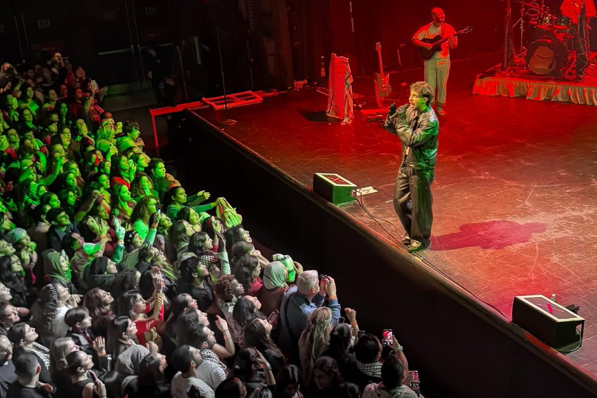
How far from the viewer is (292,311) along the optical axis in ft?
18.2

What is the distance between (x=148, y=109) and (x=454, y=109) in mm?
5804

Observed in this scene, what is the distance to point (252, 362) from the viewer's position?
15.5 ft

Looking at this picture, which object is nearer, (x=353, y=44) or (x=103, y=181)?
(x=103, y=181)

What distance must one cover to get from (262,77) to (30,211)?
6399 millimetres

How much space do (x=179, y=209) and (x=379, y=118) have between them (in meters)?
4.15

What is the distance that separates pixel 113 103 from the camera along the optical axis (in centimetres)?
1358

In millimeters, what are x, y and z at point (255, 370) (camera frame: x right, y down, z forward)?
(-266, 1074, 4713)

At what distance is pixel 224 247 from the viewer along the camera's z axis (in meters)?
6.52

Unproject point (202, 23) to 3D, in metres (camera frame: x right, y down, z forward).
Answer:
(-1.70, -3.12, 13.47)

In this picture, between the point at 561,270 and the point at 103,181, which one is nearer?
the point at 561,270

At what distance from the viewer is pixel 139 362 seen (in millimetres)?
4848

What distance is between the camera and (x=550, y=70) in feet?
35.0

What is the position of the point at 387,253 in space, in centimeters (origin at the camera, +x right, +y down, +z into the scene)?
(79, 49, 668)

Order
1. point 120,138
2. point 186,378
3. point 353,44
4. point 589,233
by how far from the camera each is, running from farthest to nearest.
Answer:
point 353,44 → point 120,138 → point 589,233 → point 186,378

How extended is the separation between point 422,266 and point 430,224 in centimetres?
40

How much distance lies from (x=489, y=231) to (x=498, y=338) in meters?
1.66

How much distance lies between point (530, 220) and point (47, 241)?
171 inches

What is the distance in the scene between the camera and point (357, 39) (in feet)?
42.8

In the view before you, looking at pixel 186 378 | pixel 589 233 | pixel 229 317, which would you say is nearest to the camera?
pixel 186 378

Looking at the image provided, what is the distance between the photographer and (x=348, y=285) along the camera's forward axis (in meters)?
7.52

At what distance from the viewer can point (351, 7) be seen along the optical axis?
12.8 meters

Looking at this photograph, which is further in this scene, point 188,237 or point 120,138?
point 120,138
